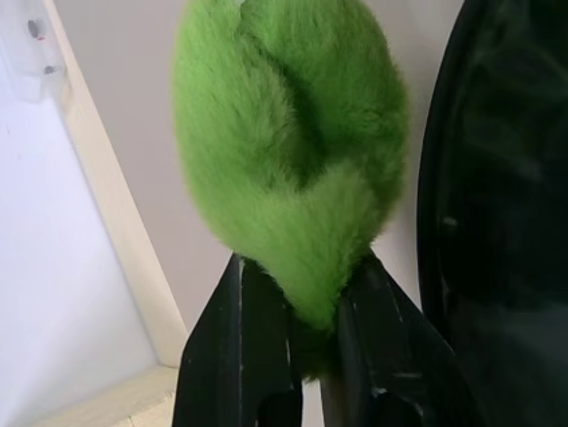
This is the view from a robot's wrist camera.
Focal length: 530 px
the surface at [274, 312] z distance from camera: 68 mm
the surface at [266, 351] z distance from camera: 64 mm
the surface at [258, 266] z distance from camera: 75 mm
